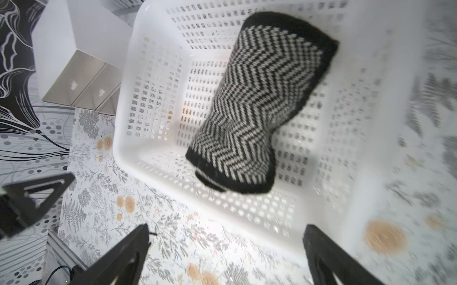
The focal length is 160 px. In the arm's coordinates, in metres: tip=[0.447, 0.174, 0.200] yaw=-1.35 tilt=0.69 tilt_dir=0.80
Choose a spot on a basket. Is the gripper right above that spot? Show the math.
Basket: at (129, 98)
Where the gripper would land: (268, 191)
Gap right in the image ≈ -0.231 m
Gap up in the image ≈ 0.140 m
Image right, in the arm's axes = (cos(yaw), sin(yaw)) = (cos(-1.35), sin(-1.35)) = (0.219, -0.976)
Image up, in the arm's axes = (-sin(yaw), cos(yaw)) = (0.976, 0.219)
Move = gap right × image right + gap up × image up = -0.231 × (0.219, -0.976) + 0.140 × (0.976, 0.219) = (0.086, 0.256) m
Goal = tip + move = (0.447, 0.174) + (0.086, 0.256) = (0.533, 0.430) m
Distance to move = √(0.086² + 0.256²) = 0.270 m
Lined up (within 0.02 m)? 0.270 ≥ 0.02, so no
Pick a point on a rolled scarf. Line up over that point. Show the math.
Rolled scarf: at (252, 103)
Where the gripper would land: (268, 191)
Gap right in the image ≈ -0.008 m
Gap up in the image ≈ 0.102 m
Image right, in the arm's axes = (cos(yaw), sin(yaw)) = (cos(-1.35), sin(-1.35)) = (0.219, -0.976)
Image up, in the arm's axes = (-sin(yaw), cos(yaw)) = (0.976, 0.219)
Move = gap right × image right + gap up × image up = -0.008 × (0.219, -0.976) + 0.102 × (0.976, 0.219) = (0.098, 0.030) m
Goal = tip + move = (0.447, 0.174) + (0.098, 0.030) = (0.545, 0.204) m
Distance to move = √(0.098² + 0.030²) = 0.102 m
Lined up before moving (within 0.02 m)? 0.102 ≥ 0.02, so no
